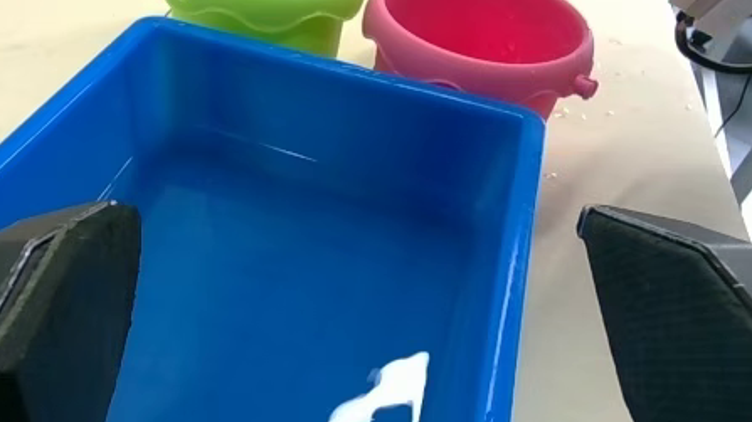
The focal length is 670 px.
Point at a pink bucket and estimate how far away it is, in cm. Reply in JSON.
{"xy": [429, 2], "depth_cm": 36.1}
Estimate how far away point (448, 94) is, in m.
0.285
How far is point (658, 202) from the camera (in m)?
0.367
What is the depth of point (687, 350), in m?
0.074
